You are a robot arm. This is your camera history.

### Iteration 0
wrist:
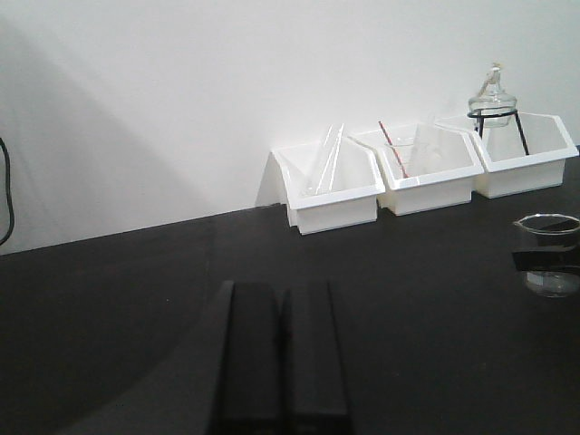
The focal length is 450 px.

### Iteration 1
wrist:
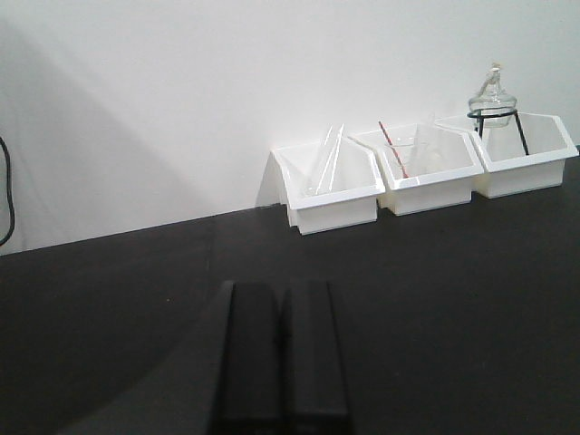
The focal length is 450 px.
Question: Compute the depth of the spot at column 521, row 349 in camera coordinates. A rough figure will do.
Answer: About 39 cm

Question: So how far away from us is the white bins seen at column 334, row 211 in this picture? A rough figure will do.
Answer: About 72 cm

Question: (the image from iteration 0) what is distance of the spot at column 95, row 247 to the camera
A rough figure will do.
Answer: About 85 cm

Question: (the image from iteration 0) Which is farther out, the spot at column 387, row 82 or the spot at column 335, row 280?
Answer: The spot at column 387, row 82

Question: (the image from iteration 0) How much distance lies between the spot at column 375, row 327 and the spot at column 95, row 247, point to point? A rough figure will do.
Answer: About 59 cm

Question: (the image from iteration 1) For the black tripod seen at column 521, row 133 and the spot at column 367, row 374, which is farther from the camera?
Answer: The black tripod seen at column 521, row 133

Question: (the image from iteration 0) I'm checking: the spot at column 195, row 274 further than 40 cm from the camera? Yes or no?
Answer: Yes

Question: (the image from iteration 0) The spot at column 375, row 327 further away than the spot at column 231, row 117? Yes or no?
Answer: No

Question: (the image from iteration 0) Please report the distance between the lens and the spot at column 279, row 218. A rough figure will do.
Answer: About 83 cm

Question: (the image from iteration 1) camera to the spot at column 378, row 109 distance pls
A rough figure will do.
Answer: About 91 cm

